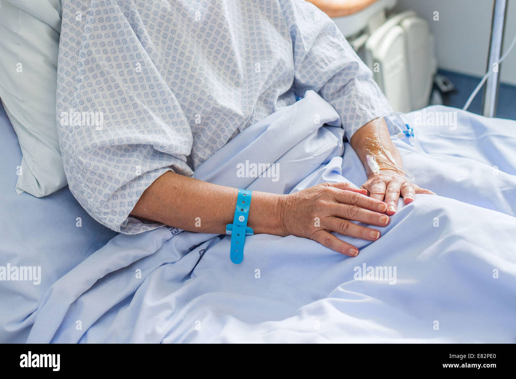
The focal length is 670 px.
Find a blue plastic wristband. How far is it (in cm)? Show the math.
Location: (240, 226)
Edge pixels: (235, 263), (244, 190)
Size in the image = sqrt((244 - 235)^2 + (263 - 190)^2) = 74 px
True size: about 11.5 cm
Distance from the camera = focal length * true size / size in the image = 670 * 11.5 / 74 = 104.1 cm
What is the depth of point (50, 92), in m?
1.047
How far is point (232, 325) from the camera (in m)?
0.952
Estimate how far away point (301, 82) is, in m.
1.229
